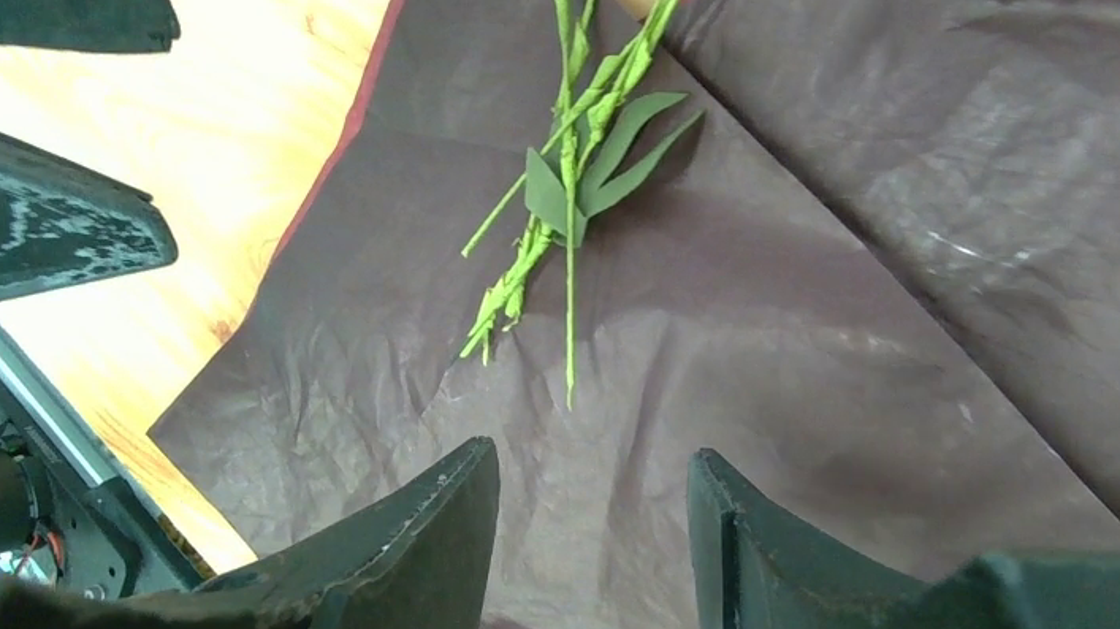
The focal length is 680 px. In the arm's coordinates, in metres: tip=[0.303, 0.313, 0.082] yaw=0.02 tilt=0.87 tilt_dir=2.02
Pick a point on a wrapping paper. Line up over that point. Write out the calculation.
Wrapping paper: pixel (911, 297)
Where the gripper would land: (694, 410)
Gap right in the image: about 0.060 m
Gap up in the image: about 0.034 m
Image right, in the arm's axes = (cos(yaw), sin(yaw)) = (cos(0.02), sin(0.02)) = (1.000, 0.020)
Image up, in the arm's axes = (-sin(yaw), cos(yaw)) = (-0.020, 1.000)
Move = gap right * image right + gap up * image up = 0.060 * (1.000, 0.020) + 0.034 * (-0.020, 1.000) = (0.059, 0.035) m
Goal = tip + move = (0.303, 0.313) + (0.059, 0.035) = (0.362, 0.348) m
Length of the move = sqrt(0.059^2 + 0.035^2) = 0.069 m
Lined up to begin with (within 0.02 m)? 0.069 >= 0.02, so no
